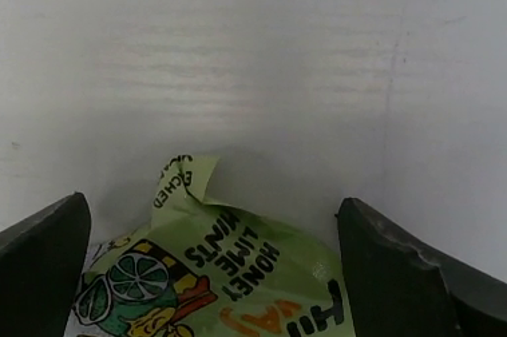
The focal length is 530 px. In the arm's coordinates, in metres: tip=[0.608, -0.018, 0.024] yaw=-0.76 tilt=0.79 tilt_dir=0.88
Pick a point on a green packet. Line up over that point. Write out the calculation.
Green packet: pixel (209, 334)
Where the gripper would land: (212, 210)
Gap right in the picture ≈ 0.001 m
Gap up in the picture ≈ -0.029 m
Picture right, in the arm's axes = (cos(yaw), sin(yaw)) = (cos(-0.76), sin(-0.76)) = (0.725, -0.689)
Picture up, in the arm's axes = (-sin(yaw), cos(yaw)) = (0.689, 0.725)
Move = gap right × picture right + gap up × picture up = 0.001 × (0.725, -0.689) + (-0.029) × (0.689, 0.725) = (-0.019, -0.022) m
Goal = tip + move = (0.608, -0.018) + (-0.019, -0.022) = (0.589, -0.040) m
Distance to move = √((-0.019)² + (-0.022)²) = 0.029 m
Lined up to begin with (within 0.02 m)? 0.029 ≥ 0.02, so no
